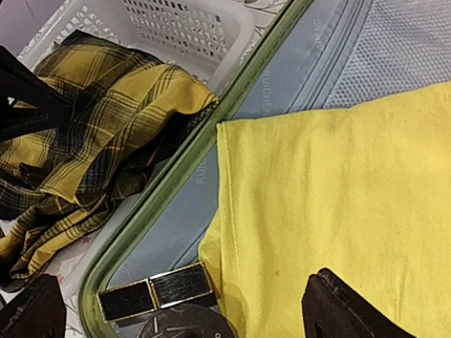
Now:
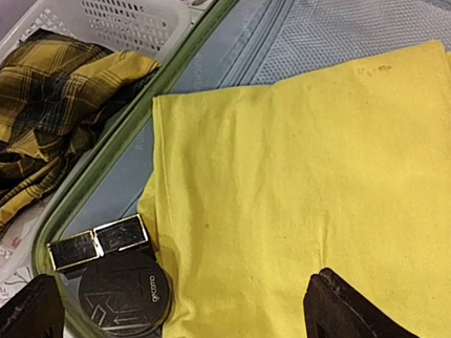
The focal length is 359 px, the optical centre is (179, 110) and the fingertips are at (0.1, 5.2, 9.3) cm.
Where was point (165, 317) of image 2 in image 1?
out of view
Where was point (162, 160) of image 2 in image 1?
[228, 199]
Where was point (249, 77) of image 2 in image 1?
[322, 98]
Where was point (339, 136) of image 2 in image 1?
[423, 173]
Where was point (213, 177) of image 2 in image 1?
[285, 218]
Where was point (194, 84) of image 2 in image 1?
[263, 105]
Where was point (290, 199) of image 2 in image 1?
[367, 244]
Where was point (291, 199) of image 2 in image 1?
[368, 244]
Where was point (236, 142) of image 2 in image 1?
[311, 177]
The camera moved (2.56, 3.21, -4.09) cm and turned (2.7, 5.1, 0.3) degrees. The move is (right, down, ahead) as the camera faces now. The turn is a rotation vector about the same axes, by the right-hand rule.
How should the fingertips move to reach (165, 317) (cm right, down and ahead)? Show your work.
In image 1: out of view, so can't triangulate
Depth: about 21.1 cm
Right of the camera: about -0.9 cm
Down from the camera: about 13.7 cm
Offset = (right, down, depth) - fingertips = (-0.9, 13.7, 21.1) - (0.1, 5.2, 9.3) = (-1.0, 8.5, 11.8) cm
Would the fingertips close on that exact spot? no
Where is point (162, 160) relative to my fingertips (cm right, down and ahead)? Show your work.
In image 1: (228, 199)
Lens distortion: small
Corrected for the turn = (228, 199) rotated by (-2.7, -5.1, -0.3) degrees = (197, 216)
Disparity in y = 216 - 160 = 56 px
Pixels from centre = 216 - 110 = 106 px
Depth = (focal length * move down - pixels from centre * move ahead) / disparity = (359 * 3.21 - 106 * (-4.09)) / 56 = (1152.39 - (-433.54)) / 56 = 1585.93 / 56 = 28.3 cm
Right of the camera = (x - centre x) * depth / focal length = (162 - 179) * 28.3 / 359 = -1.3 cm
Down from the camera = (y - centre y) * depth / focal length = (160 - 110) * 28.3 / 359 = 3.9 cm
Offset = (right, down, depth) - fingertips = (-1.3, 3.9, 28.3) - (0.1, 5.2, 9.3) = (-1.4, -1.3, 19.0) cm
Would the fingertips close on that exact spot? no
